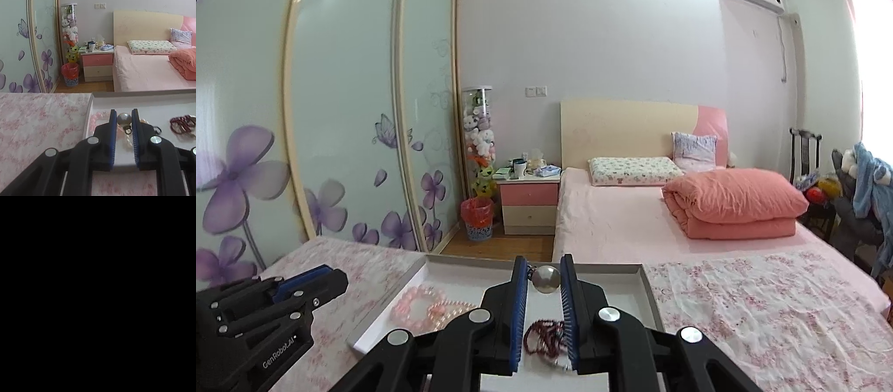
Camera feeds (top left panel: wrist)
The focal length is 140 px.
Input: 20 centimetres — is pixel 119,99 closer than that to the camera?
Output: No.
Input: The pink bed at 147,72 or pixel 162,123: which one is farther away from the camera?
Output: The pink bed at 147,72 sits farther back.
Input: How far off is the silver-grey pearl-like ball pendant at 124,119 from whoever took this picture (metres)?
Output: Maybe 0.124 metres.
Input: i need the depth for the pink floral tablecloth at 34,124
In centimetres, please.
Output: Estimated at 32.8 centimetres.
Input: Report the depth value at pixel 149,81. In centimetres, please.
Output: It's about 110.6 centimetres away.
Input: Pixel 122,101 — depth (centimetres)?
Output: About 36.8 centimetres.
